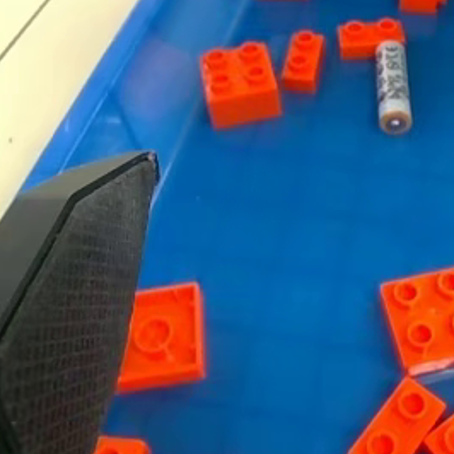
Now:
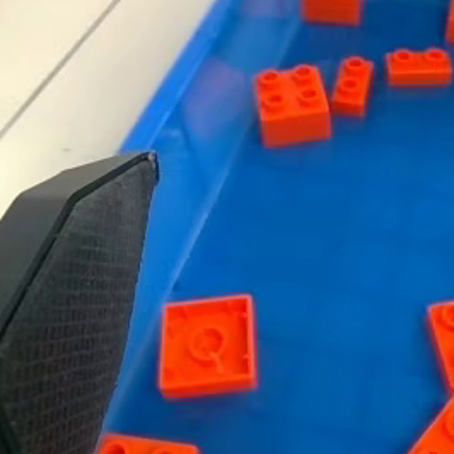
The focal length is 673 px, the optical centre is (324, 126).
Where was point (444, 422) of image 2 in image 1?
[396, 402]
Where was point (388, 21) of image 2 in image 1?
out of view
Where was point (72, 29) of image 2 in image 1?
[15, 16]
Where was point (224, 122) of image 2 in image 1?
[168, 105]
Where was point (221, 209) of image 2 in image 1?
[168, 195]
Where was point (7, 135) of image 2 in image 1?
out of view
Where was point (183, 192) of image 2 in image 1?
hidden
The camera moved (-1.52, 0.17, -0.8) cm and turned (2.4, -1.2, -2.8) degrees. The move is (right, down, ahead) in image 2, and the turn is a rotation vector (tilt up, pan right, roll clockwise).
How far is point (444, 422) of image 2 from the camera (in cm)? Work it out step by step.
In image 1: (396, 402)
Lens distortion: small
With the camera's turn undone = (396, 402) rotated by (-2.4, 1.2, 2.8) degrees = (397, 440)
Parallax in x = 397 − 444 = -47 px
Pixels from centre = 397 − 324 = 73 px
Depth = (focal length × move right − pixels from centre × move ahead) ÷ parallax = (673 × (-1.52) − 73 × (-0.8)) ÷ (-47) = (-1022.96 − (-58.4)) ÷ (-47) = -964.56 ÷ (-47) = 20.5 cm
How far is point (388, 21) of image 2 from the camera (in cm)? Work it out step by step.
In image 1: out of view, so can't triangulate
Depth ≈ 35.7 cm
